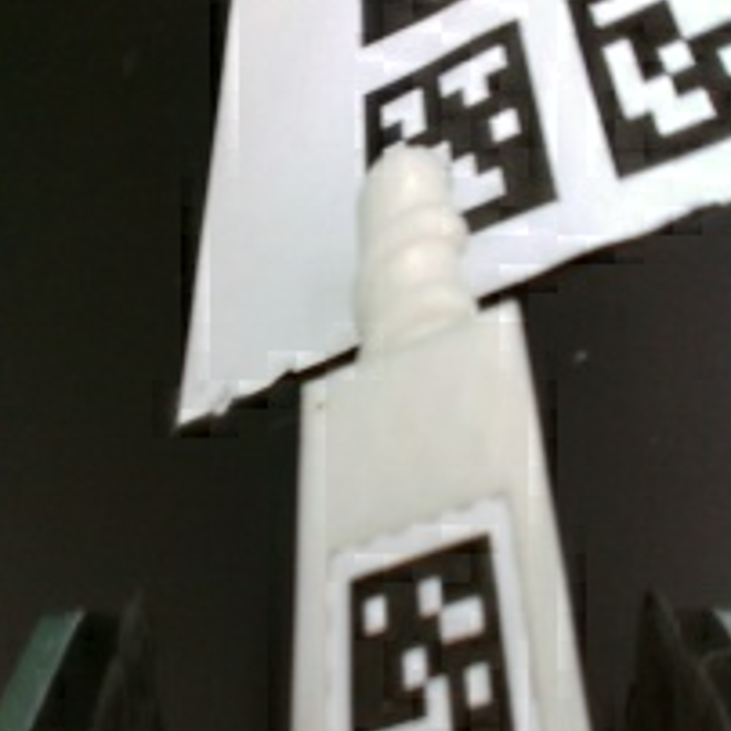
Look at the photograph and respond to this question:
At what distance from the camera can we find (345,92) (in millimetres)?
181

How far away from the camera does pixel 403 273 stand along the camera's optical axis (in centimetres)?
10.5

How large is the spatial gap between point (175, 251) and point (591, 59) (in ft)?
0.41

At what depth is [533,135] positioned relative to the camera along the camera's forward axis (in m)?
0.15

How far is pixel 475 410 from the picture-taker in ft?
0.27

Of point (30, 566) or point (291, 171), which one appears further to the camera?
point (291, 171)

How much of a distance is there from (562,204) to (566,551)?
52 mm

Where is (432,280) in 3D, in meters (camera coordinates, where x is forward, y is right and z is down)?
(0.104, 0.012, -0.009)

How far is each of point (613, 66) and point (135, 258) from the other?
0.472 ft

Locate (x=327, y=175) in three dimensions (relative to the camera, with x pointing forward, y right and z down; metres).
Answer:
(0.168, -0.011, -0.032)

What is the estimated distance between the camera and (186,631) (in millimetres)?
125

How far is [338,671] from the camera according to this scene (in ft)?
0.24

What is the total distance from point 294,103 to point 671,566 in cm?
13.4

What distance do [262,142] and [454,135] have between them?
2.52 inches

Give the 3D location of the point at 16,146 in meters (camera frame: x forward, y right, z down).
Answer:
(0.237, -0.146, -0.051)

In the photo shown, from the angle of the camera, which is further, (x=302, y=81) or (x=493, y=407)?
(x=302, y=81)

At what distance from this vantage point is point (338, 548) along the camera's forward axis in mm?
80

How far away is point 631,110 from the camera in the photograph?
0.14 meters

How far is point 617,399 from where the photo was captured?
0.12 meters

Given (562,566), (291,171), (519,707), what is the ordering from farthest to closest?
1. (291,171)
2. (562,566)
3. (519,707)

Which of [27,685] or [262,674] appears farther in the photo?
[262,674]

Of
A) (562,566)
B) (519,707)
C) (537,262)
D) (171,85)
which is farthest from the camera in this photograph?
(171,85)
